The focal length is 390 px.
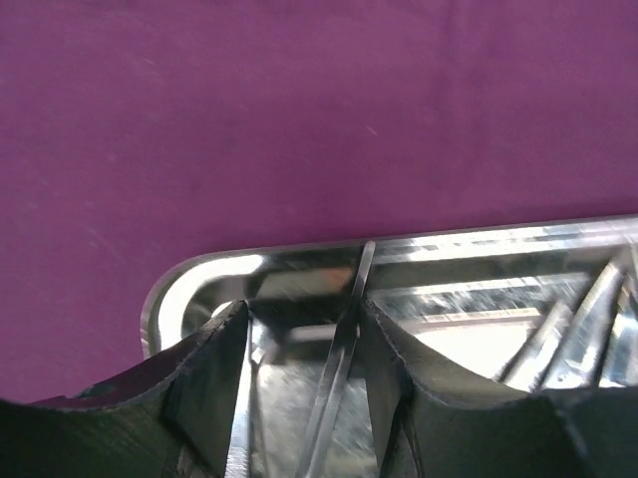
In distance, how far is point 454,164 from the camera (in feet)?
0.465

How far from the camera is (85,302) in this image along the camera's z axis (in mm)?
164

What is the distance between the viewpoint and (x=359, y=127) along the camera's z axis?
0.143m

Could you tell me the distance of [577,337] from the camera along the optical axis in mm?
146

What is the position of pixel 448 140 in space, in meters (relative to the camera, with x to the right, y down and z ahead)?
(0.045, -0.037, 0.141)

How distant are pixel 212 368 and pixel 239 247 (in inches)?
2.61

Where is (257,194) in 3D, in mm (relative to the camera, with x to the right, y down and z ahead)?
(-26, -18, 150)

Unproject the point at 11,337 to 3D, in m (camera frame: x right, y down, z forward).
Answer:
(-0.139, 0.042, 0.170)

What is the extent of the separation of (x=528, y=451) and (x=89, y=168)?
0.567 feet

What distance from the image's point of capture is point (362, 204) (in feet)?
0.482

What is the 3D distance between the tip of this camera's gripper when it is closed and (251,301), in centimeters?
2.3

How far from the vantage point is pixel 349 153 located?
145mm

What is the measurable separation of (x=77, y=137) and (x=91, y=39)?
0.038 meters

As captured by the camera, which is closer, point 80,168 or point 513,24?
point 513,24

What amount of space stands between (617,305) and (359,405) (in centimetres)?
10.6

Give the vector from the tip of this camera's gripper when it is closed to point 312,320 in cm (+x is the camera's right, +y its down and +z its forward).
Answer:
(0.3, 0.7, 0.7)

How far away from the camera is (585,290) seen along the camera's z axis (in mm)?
144

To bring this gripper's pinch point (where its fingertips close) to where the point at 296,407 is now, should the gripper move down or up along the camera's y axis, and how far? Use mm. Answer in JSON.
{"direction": "down", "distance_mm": 45}

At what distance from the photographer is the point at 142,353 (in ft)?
0.541

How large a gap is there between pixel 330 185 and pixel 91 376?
0.134 m

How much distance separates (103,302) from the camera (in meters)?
0.163

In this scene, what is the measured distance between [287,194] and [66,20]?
10.8cm

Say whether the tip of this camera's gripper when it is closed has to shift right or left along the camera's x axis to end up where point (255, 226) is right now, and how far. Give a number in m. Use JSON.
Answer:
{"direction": "left", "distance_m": 0.019}
